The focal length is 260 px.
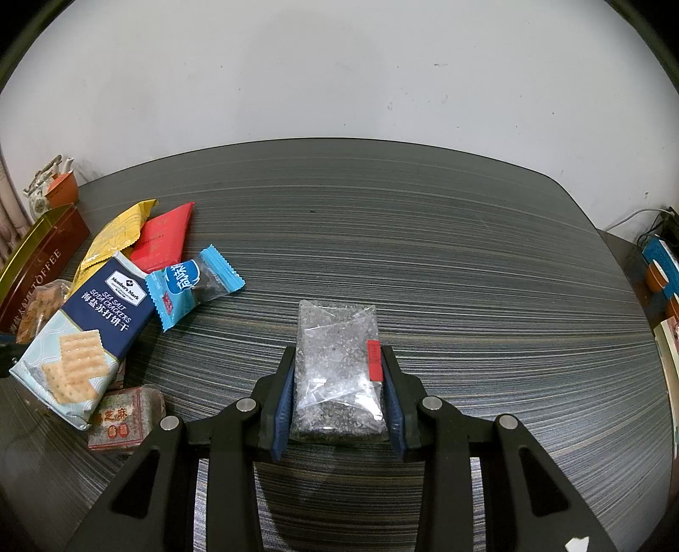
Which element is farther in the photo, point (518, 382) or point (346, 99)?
point (346, 99)

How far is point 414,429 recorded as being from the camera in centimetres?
6.8

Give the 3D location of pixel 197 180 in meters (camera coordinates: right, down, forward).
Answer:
(-0.173, -0.133, 0.273)

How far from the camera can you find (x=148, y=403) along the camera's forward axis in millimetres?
91

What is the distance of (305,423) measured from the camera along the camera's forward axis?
0.09m

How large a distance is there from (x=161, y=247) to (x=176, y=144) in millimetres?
320

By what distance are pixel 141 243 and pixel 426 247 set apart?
0.767 ft

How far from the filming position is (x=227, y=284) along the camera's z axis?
15.5cm

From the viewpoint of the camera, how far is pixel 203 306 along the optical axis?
152 millimetres

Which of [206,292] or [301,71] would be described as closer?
[206,292]

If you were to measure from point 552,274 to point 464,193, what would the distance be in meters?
0.12

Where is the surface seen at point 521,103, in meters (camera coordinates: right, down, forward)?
(0.271, -0.270, 0.237)

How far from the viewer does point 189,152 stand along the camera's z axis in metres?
0.36

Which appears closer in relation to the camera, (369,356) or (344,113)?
(369,356)

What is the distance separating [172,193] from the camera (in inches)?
10.13

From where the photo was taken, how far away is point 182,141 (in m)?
0.34

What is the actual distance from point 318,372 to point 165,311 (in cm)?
10.3

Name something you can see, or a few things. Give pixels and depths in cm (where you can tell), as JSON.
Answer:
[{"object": "light blue candy", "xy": [187, 287], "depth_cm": 13.4}, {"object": "blue cracker pack", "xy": [89, 331]}, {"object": "table", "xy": [382, 204], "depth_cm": 22.1}, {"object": "small brown cake", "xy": [125, 418]}]
